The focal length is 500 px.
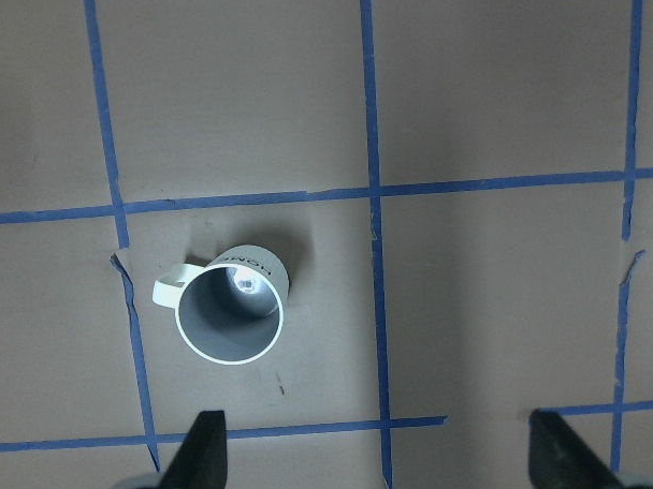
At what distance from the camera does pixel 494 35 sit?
0.44 m

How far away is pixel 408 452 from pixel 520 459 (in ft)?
0.39

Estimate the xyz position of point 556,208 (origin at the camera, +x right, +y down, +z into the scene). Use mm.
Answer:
(219, -34, 470)

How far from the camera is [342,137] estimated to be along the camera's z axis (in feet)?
1.51

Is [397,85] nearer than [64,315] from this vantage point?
Yes

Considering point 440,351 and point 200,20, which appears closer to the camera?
point 200,20

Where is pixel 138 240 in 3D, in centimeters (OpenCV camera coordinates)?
(-17.9, -0.4, 47.8)

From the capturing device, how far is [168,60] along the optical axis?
44.7 cm

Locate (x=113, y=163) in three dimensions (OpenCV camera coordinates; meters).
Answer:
(-0.197, -0.075, 0.465)

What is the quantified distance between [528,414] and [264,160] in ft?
1.22

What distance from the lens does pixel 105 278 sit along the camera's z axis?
48.5cm

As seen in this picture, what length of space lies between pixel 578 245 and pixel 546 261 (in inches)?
1.34

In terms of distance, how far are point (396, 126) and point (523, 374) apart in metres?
0.28

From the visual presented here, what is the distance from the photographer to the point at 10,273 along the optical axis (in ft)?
1.59

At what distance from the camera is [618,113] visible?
45.4cm

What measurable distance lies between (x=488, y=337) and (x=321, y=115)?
27.1 cm

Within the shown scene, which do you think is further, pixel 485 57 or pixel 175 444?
pixel 175 444

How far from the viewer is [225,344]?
42.3 cm

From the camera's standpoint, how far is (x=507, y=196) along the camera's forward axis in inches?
18.44

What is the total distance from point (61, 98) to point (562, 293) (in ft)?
1.66

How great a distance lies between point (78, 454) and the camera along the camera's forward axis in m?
0.52
